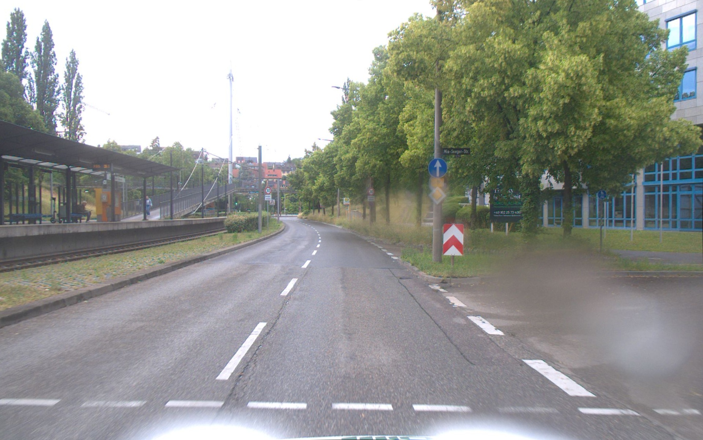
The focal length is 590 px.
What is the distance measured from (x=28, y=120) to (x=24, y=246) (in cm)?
5877

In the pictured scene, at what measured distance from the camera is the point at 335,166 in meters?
51.8

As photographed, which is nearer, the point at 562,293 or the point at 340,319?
the point at 340,319

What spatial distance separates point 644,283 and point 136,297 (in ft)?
40.5

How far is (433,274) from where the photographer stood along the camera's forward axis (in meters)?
15.2

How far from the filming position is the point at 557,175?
28.4 m

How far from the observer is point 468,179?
31.4m

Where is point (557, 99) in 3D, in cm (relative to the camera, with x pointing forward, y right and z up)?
(1334, 451, 251)

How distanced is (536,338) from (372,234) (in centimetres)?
3620

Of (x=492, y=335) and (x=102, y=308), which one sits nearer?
(x=492, y=335)

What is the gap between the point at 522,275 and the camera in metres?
15.2

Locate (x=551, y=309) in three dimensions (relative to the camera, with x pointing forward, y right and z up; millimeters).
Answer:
(10734, 3527, -1610)

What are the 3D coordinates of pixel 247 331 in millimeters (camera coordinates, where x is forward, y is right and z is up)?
(8034, -1494, -1489)

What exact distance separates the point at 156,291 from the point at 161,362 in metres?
6.14

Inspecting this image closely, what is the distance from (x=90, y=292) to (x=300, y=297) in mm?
3792

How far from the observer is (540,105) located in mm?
14477

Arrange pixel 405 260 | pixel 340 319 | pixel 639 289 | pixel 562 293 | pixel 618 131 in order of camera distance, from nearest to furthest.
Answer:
pixel 340 319, pixel 562 293, pixel 639 289, pixel 618 131, pixel 405 260

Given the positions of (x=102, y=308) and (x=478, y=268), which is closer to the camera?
(x=102, y=308)

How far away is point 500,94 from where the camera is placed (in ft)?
49.7

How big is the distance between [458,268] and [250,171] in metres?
25.6

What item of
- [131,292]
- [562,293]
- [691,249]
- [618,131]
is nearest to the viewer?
[131,292]

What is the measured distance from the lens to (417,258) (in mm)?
20293

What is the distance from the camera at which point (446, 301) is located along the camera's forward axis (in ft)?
38.1
